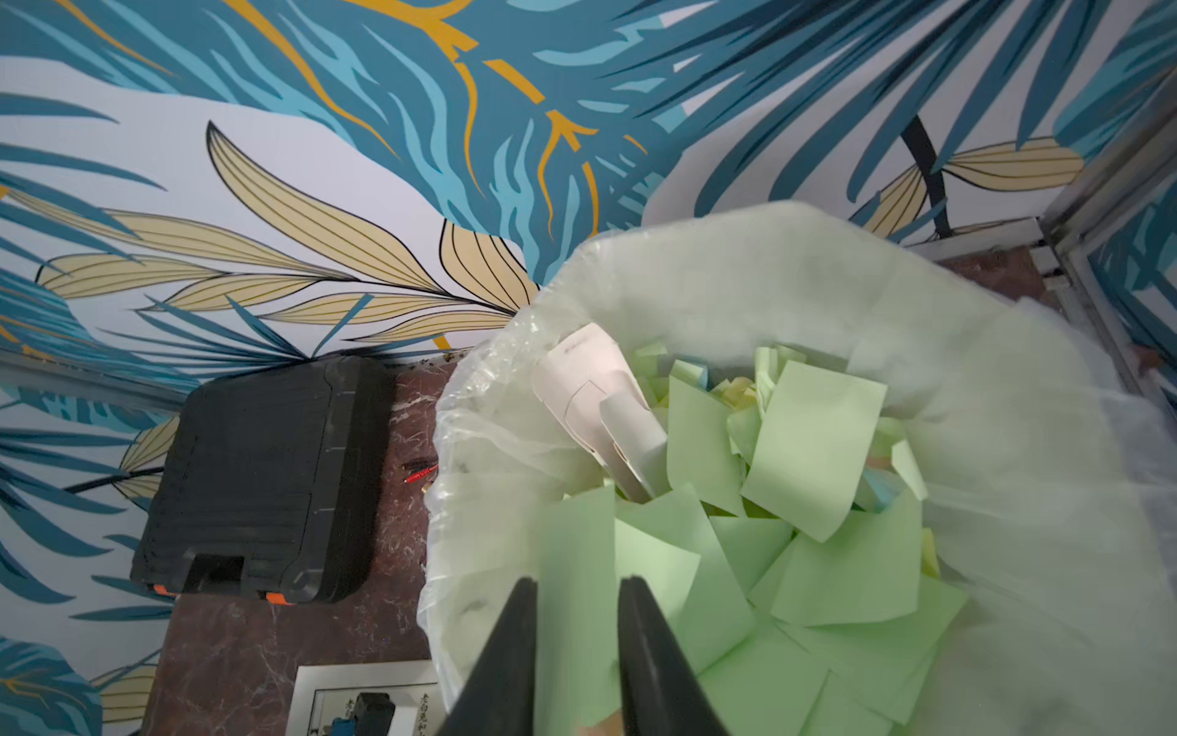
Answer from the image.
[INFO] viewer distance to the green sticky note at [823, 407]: 20.5 cm
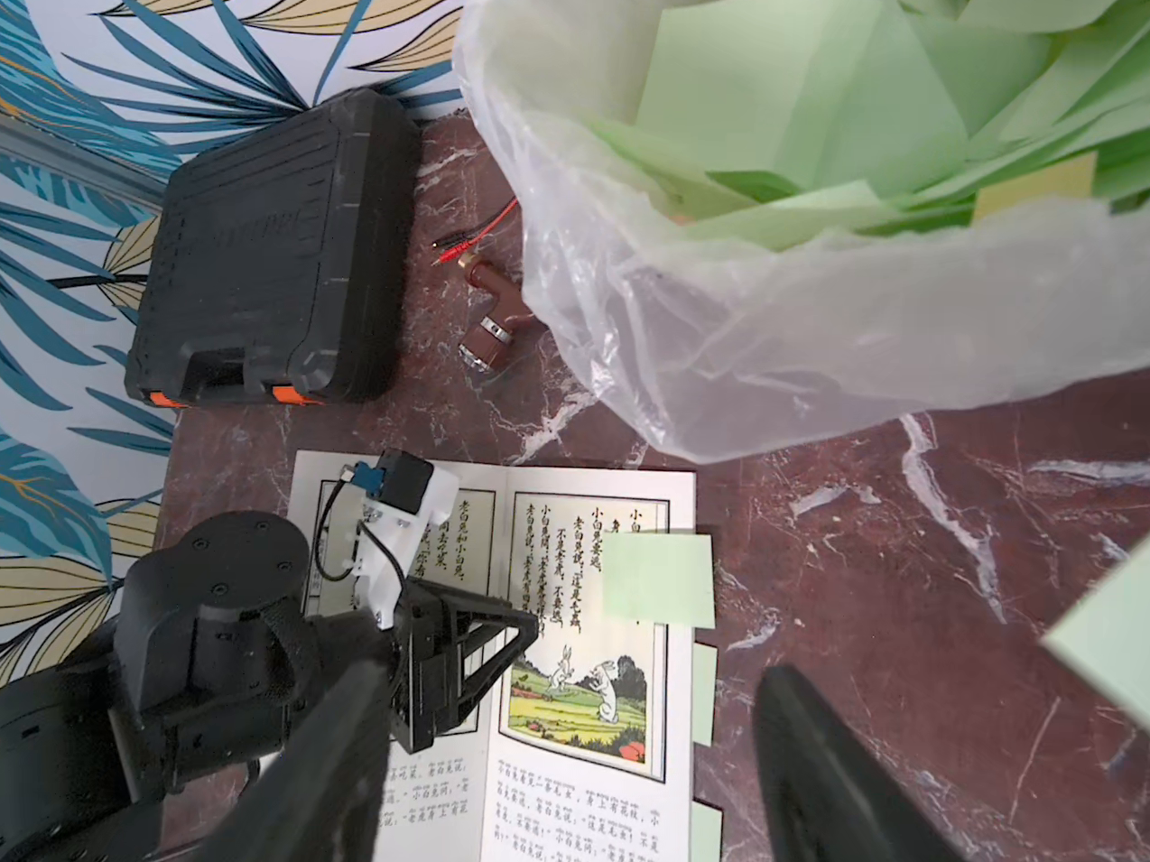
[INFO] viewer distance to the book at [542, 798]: 41.4 cm
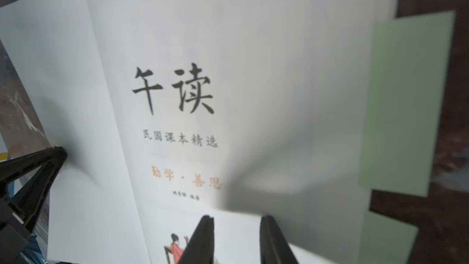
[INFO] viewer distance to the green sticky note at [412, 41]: 5.8 cm
